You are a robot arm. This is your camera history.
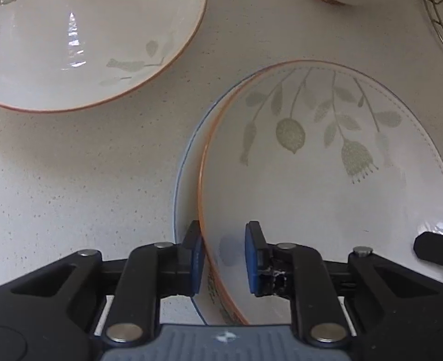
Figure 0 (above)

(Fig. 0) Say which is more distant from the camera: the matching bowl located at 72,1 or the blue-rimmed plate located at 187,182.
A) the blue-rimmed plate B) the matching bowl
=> B
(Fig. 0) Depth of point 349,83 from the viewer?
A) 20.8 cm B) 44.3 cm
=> A
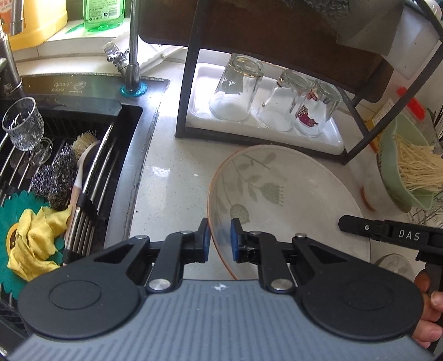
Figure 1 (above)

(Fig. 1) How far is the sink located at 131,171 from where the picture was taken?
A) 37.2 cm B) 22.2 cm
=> B
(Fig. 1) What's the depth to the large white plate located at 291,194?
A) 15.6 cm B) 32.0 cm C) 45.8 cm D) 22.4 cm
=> D
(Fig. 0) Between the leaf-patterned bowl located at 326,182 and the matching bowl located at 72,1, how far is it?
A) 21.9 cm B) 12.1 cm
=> A
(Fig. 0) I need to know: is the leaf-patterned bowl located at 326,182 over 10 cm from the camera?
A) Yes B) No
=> A
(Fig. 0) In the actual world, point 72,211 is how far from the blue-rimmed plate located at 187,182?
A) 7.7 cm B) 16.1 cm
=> A
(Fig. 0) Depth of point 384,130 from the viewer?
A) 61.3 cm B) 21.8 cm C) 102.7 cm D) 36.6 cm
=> B
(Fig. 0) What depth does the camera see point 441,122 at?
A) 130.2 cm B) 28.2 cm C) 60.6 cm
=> B
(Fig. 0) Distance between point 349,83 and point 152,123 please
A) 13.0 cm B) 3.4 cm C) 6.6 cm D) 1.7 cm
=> A
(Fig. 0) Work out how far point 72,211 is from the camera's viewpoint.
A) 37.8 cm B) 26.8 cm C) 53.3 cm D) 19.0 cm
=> D
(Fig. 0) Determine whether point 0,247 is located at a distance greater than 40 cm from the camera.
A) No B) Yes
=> A
